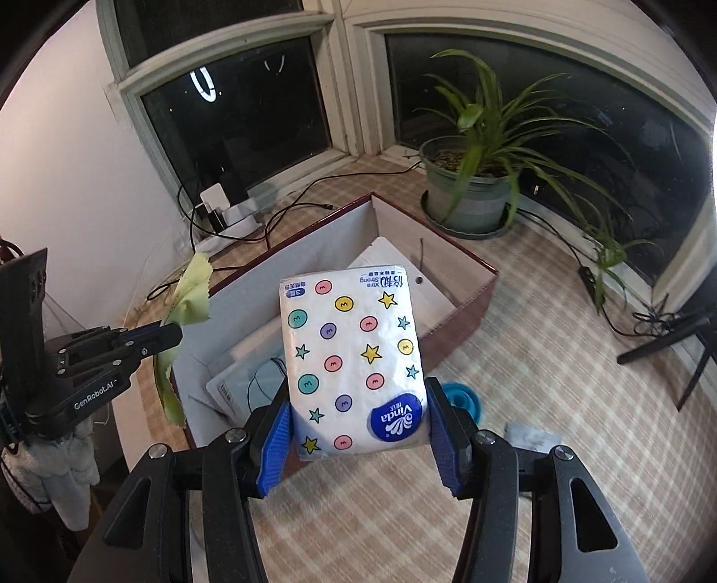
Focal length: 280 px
closer one (the small grey sachet located at (529,437), the beige checked tablecloth located at (560,359)):
small grey sachet
closer one (pixel (453,88), pixel (207,213)):
pixel (453,88)
closer one (pixel (379,544), pixel (241,107)):
pixel (379,544)
closer one (pixel (539,293), pixel (411,346)):
pixel (411,346)
distance between the small grey sachet located at (529,437) and the beige checked tablecloth located at (560,359) (meters):
0.111
direct distance pixel (390,237)–pixel (379,544) (meters):
0.362
pixel (390,237) distance from lens (meters):
0.358
straight-line distance pixel (411,346) to pixel (453,88) (meters):
0.381
